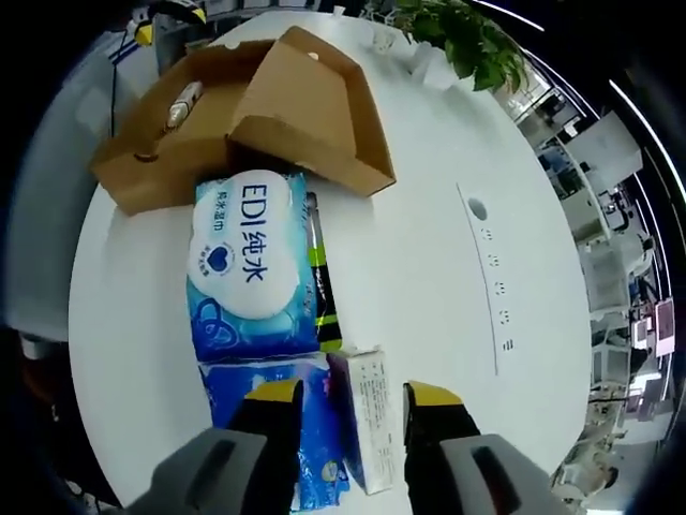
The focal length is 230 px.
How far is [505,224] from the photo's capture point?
0.327 metres

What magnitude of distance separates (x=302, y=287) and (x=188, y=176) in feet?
0.482

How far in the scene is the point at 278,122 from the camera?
0.383 feet

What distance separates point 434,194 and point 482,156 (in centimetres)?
23.8

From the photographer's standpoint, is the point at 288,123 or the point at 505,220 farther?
the point at 505,220

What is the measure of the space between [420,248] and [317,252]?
0.119 meters

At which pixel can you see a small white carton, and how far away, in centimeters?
(371, 429), 12.6 centimeters

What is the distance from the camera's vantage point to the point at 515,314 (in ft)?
0.913

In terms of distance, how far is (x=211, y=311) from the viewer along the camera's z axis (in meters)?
0.119

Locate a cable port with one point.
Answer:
(478, 210)

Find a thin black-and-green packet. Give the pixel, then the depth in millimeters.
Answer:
(322,284), 202 millimeters

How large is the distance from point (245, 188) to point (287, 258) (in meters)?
0.064

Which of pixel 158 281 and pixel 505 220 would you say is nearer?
pixel 158 281

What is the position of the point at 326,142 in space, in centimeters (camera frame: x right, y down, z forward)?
(-2.0, -10.0, 14.6)

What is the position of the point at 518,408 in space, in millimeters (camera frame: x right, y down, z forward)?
(263, 209, 241)

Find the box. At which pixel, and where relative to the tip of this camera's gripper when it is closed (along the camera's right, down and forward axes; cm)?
[312,102], offset (-6.2, -27.3, 9.0)

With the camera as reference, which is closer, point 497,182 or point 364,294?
point 364,294

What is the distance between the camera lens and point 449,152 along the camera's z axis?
1.088 ft

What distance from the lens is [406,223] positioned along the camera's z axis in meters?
0.255

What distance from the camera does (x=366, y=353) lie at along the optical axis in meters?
0.142

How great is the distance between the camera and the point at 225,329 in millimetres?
122
